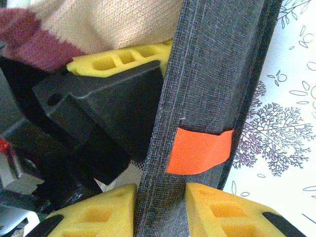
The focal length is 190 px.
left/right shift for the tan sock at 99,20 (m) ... left: 0.025
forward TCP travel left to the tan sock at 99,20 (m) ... 0.017
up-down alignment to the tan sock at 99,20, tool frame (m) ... up: 0.075
